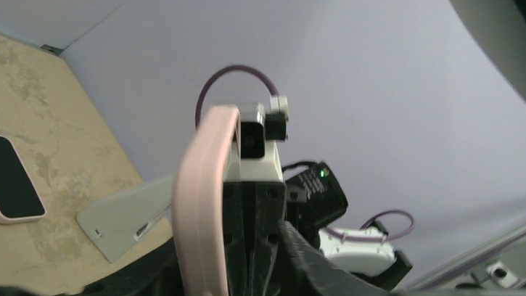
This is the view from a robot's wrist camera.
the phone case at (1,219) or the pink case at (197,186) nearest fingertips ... the pink case
